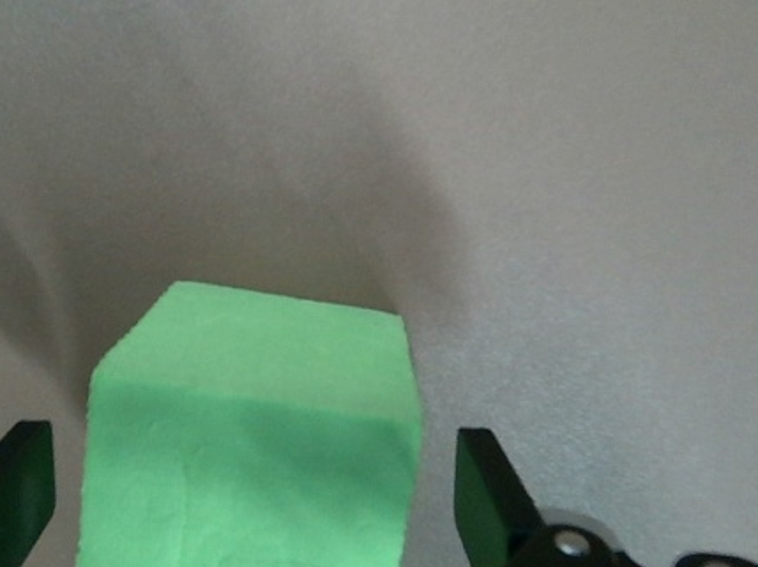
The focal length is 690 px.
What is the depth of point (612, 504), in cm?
18.5
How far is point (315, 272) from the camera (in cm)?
17.7
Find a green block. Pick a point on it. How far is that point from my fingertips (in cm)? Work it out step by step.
Where the fingertips would meet: pixel (255, 462), depth ≈ 16.4 cm
Green block: pixel (251, 453), depth ≈ 12.1 cm
Ahead = object depth − fingertip depth = 12.1 − 16.4 = -4.3 cm
Right of the fingertips ≈ 0.2 cm
Down from the fingertips ≈ -1.8 cm
Straight-line distance = √(ahead² + right² + down²) = √((-4.3)² + 0.2² + (-1.8)²) = 4.7 cm
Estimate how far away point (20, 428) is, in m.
0.143
